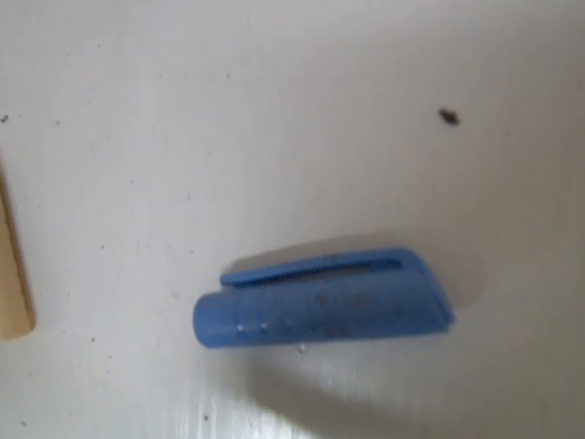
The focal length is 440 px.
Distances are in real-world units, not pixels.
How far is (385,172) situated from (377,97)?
15 mm

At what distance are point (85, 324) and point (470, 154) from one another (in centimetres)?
11.8

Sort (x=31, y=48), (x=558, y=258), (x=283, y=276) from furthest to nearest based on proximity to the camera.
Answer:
1. (x=31, y=48)
2. (x=283, y=276)
3. (x=558, y=258)

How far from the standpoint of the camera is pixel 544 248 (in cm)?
8.4

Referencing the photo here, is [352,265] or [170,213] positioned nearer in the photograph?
[352,265]

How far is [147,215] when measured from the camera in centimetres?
12.0

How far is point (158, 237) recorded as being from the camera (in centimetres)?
11.9

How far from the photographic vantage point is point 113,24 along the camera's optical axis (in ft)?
0.399

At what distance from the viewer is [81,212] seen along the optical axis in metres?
0.131

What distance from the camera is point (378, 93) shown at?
9.4 cm

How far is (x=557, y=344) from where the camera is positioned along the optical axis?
84mm

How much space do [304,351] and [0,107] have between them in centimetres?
12.9

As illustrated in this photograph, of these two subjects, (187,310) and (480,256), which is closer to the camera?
(480,256)

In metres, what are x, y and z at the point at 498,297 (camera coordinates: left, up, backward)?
(-0.040, -0.015, -0.087)

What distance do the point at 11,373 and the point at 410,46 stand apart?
0.165m

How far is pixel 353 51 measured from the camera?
96mm

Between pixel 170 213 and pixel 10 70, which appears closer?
pixel 170 213

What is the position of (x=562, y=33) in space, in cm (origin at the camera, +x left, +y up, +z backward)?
(-4.7, 3.0, -8.1)

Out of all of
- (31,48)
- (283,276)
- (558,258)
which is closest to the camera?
(558,258)

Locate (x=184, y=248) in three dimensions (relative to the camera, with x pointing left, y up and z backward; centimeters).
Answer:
(2.9, -0.8, -11.6)

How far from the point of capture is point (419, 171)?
0.092 metres

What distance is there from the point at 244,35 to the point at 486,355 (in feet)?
0.279

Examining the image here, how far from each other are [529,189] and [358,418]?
2.33 inches
